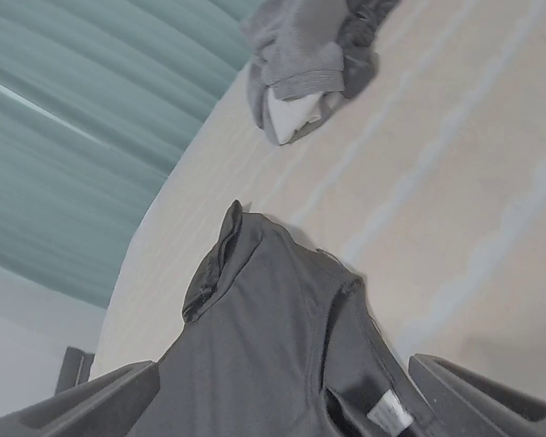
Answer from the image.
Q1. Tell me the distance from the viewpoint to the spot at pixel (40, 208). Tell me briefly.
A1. Close to 1.628 meters.

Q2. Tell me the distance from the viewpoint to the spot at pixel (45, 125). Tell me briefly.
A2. Close to 1.325 meters.

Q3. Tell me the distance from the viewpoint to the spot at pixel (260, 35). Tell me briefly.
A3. Close to 0.309 meters.

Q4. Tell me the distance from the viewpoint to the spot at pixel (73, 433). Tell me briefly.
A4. Close to 0.044 meters.

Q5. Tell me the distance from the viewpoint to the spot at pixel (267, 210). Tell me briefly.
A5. Close to 0.320 meters.

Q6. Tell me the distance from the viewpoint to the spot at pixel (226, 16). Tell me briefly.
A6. Close to 1.220 meters.

